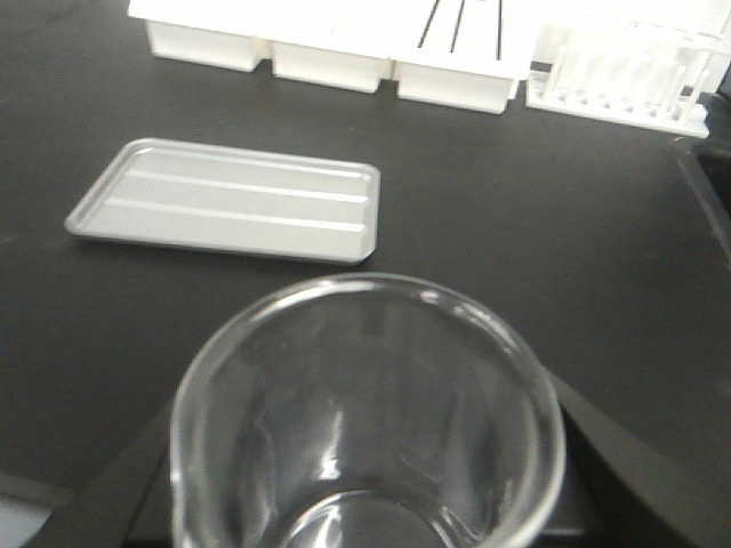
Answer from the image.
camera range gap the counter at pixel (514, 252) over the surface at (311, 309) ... 14.3 inches
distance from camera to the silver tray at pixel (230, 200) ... 19.1 inches
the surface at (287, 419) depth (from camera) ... 4.5 inches
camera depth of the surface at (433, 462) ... 4.6 inches
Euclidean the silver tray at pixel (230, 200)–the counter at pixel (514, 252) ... 9.7 inches
